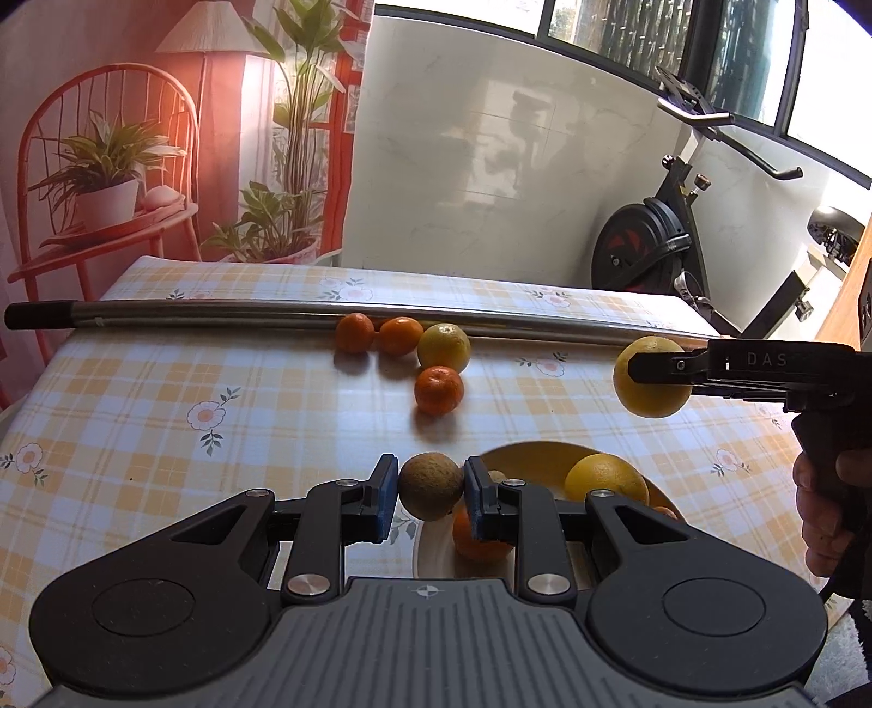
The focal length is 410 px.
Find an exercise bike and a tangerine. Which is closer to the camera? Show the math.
Exercise bike: at (646, 249), depth ≈ 119.5 cm
Tangerine: at (437, 386), depth ≈ 31.0 cm
Depths: 31.0 < 119.5
Answer: tangerine
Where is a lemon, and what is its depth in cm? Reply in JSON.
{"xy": [600, 470], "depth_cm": 23.4}
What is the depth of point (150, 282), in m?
0.416
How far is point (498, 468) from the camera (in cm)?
26.8
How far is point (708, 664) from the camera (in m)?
0.034
